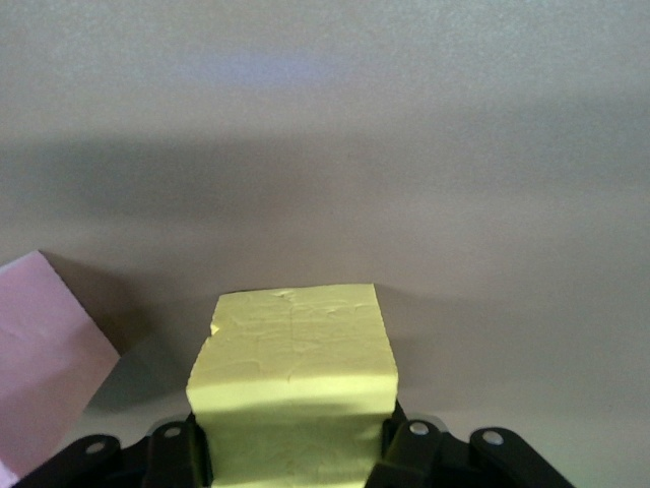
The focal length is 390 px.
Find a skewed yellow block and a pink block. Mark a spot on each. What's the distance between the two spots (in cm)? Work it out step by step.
Skewed yellow block: at (291, 386), depth ≈ 10.9 cm
Pink block: at (57, 358), depth ≈ 14.8 cm
Difference in the image plane ≈ 9.3 cm
Depth difference = 14.8 - 10.9 = 3.9 cm
Total distance = sqrt(difference in the image plane^2 + depth difference^2) = sqrt(9.3^2 + 3.9^2) = 10.1 cm
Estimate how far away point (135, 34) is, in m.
0.128
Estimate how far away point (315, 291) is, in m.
0.160
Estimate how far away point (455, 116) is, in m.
0.137
